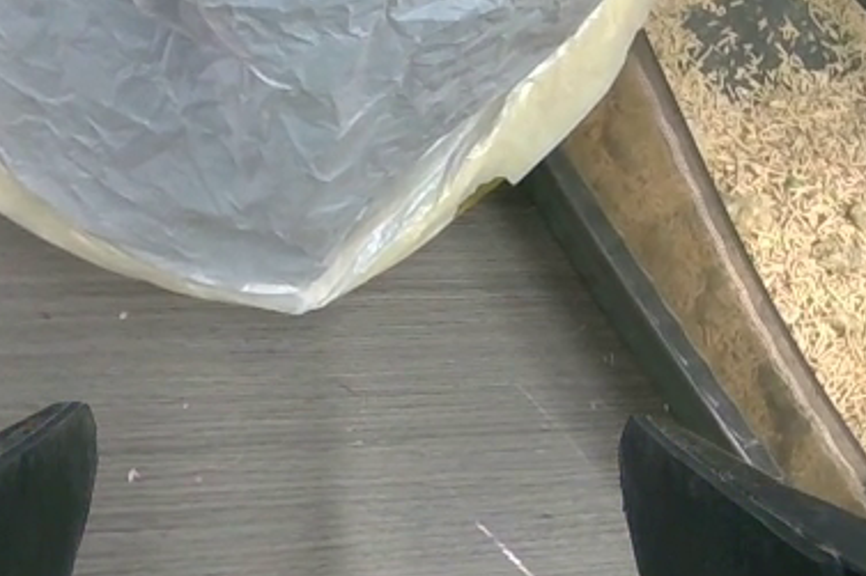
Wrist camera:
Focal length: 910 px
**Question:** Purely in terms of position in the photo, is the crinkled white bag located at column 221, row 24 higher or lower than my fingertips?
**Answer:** Higher

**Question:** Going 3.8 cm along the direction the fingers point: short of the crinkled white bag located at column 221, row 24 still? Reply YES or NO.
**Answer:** YES

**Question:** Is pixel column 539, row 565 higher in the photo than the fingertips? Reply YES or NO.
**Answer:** NO

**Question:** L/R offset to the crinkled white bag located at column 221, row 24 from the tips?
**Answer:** Left 2.5 cm

